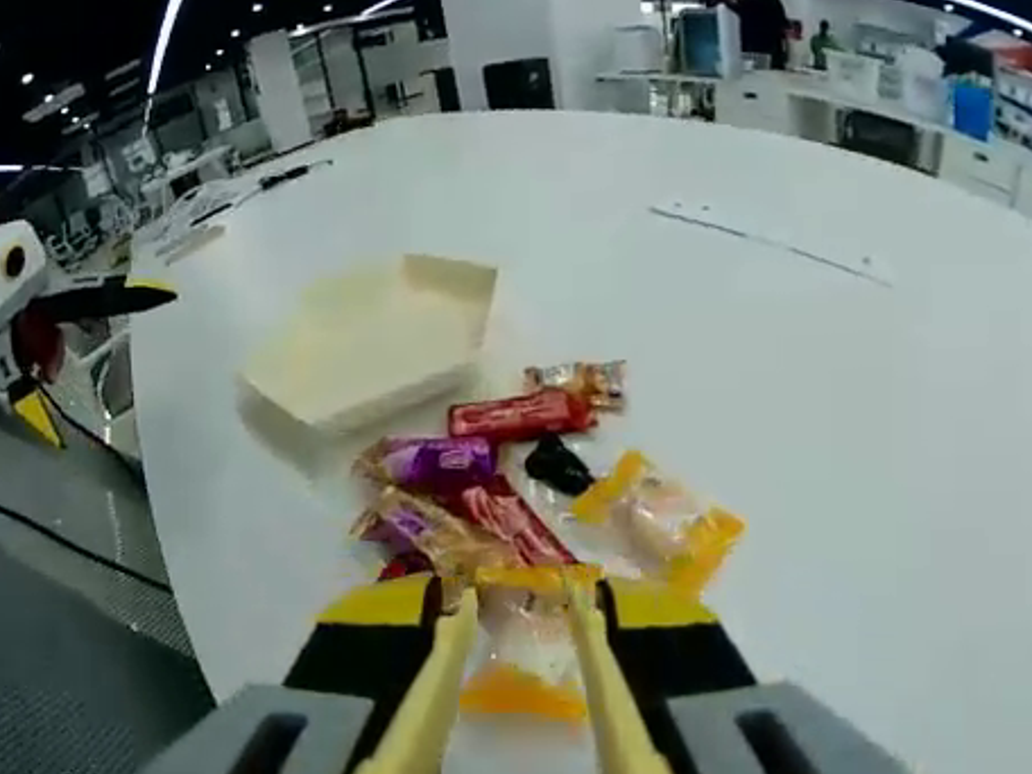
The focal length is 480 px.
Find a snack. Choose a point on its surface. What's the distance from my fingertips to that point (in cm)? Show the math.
Where the fingertips would meet: at (561, 565), depth ≈ 12.8 cm
Snack: at (555, 410), depth ≈ 27.1 cm
Forward = object depth - fingertip depth = 27.1 - 12.8 = 14.3 cm
Right of the fingertips ≈ 0.8 cm
Down from the fingertips ≈ -3.3 cm
Distance = sqrt(forward^2 + right^2 + down^2) = sqrt(14.3^2 + 0.8^2 + (-3.3)^2) = 14.7 cm
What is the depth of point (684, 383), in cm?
29.3
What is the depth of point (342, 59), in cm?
505.3
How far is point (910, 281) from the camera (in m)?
0.351
